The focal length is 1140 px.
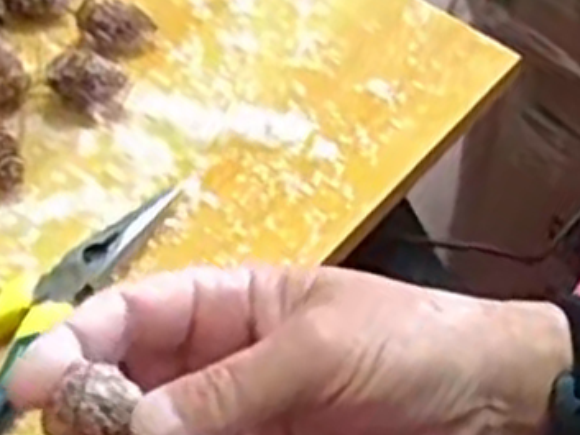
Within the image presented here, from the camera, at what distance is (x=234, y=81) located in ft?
1.73

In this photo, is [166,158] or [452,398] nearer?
[452,398]

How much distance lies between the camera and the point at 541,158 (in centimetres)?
80.6

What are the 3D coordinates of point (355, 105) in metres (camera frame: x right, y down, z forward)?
(0.030, -0.050, 0.513)

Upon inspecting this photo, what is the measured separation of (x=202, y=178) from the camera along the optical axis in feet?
1.63

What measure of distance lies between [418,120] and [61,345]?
0.23m

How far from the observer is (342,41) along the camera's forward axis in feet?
1.75

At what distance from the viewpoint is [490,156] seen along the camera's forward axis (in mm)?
853

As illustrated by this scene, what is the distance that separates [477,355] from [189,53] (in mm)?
252

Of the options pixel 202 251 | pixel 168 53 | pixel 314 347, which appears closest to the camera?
pixel 314 347

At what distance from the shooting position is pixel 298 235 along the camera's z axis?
18.80 inches

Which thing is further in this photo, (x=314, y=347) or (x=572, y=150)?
(x=572, y=150)

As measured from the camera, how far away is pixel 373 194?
0.48 meters

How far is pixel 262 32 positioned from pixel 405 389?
255 millimetres

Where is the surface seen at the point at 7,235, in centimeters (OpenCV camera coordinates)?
(-11.7, 0.8, 48.8)

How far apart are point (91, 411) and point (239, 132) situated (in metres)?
0.21

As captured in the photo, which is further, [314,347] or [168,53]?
[168,53]

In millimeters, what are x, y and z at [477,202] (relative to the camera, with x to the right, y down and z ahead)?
(146, -12, 880)

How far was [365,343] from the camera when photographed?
0.33 meters

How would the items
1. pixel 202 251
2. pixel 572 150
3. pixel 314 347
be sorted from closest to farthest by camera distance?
pixel 314 347 → pixel 202 251 → pixel 572 150

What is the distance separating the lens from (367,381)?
0.33m

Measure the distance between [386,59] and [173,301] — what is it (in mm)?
215

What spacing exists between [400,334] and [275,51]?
23.3 cm
